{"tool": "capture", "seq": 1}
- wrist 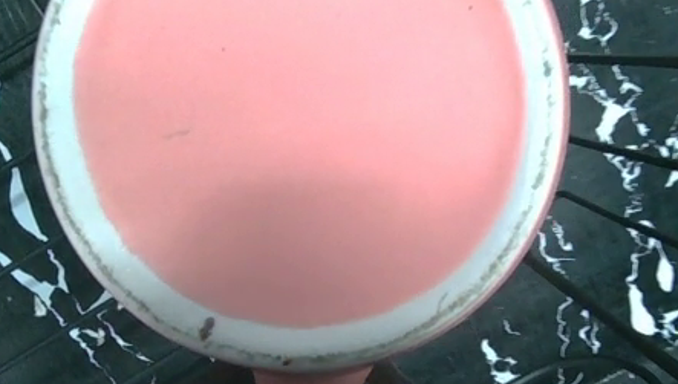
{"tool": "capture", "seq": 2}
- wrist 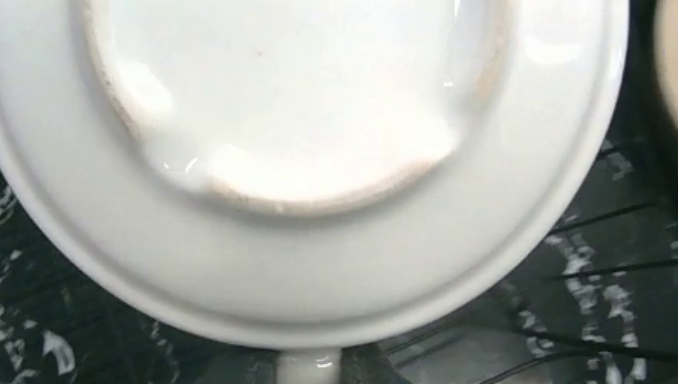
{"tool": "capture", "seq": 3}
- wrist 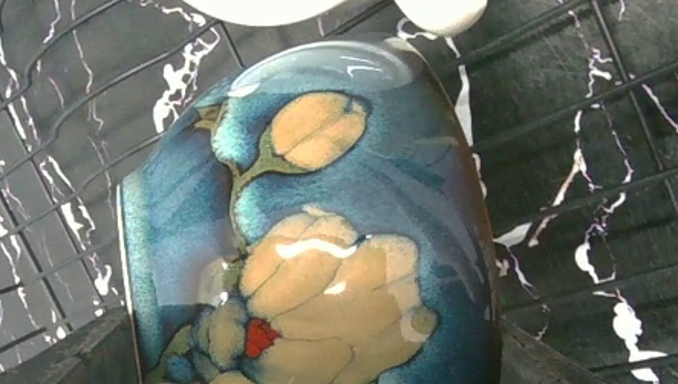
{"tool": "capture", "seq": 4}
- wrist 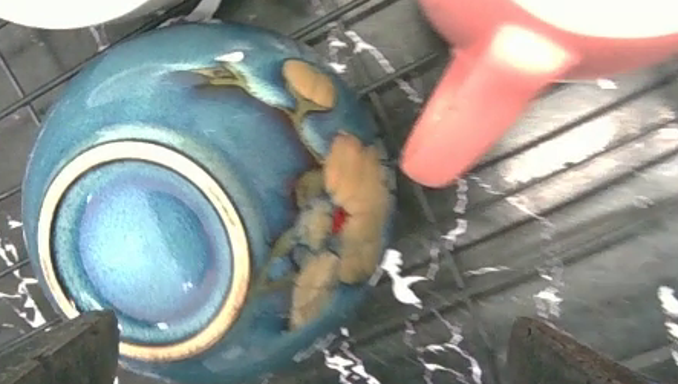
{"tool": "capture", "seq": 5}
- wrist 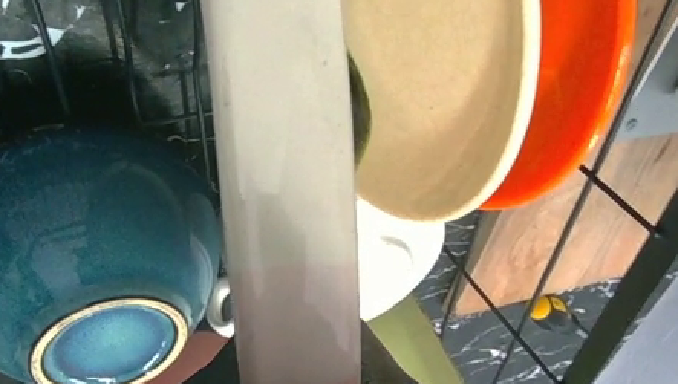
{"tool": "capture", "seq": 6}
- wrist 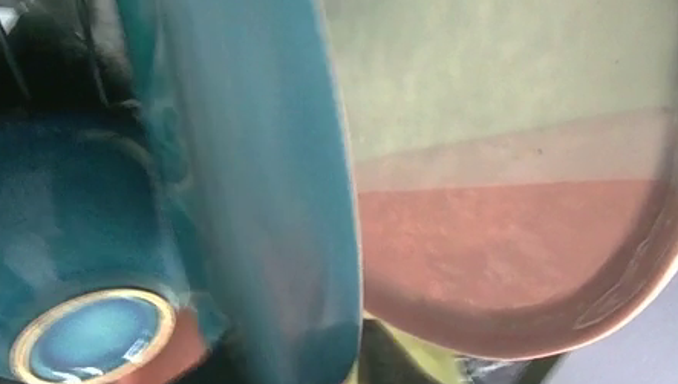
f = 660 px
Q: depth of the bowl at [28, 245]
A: Around 21.9 centimeters.
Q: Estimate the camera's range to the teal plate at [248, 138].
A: Around 11.2 centimeters.
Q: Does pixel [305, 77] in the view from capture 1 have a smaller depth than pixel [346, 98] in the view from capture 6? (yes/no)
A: Yes.
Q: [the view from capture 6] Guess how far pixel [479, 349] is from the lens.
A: Around 20.6 centimeters.
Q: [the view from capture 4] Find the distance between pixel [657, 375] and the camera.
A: Around 25.9 centimeters.
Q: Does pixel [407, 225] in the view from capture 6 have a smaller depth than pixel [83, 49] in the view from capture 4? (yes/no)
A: Yes.
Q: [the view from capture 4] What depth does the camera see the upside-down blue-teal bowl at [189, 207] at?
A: Around 16.7 centimeters.
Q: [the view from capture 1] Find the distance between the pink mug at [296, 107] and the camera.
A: Around 6.7 centimeters.
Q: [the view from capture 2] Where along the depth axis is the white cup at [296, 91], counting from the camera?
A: Around 9.7 centimeters.
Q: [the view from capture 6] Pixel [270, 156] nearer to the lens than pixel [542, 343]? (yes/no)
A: Yes.
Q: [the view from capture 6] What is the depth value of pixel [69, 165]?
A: Around 23.3 centimeters.
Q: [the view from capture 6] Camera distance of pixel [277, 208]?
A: Around 11.3 centimeters.
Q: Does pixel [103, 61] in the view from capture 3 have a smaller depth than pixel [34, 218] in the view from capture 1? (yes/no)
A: No.
